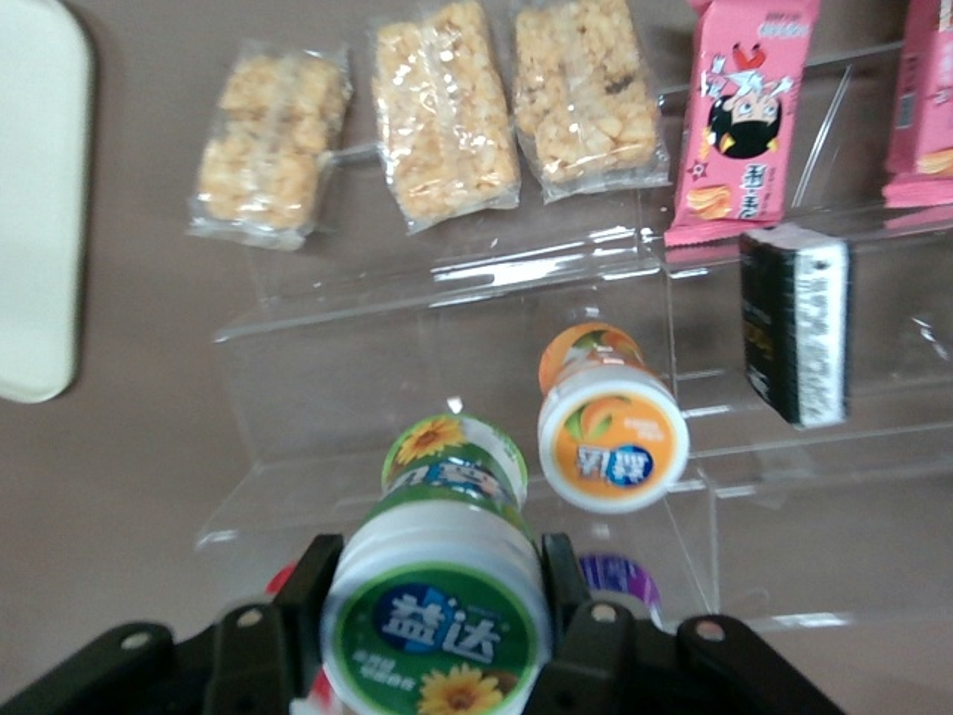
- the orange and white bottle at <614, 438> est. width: 5.1 cm.
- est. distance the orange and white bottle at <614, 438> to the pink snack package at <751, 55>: 18.9 cm.
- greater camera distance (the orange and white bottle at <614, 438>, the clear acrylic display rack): The clear acrylic display rack.
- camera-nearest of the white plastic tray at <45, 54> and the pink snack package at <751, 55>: The pink snack package.
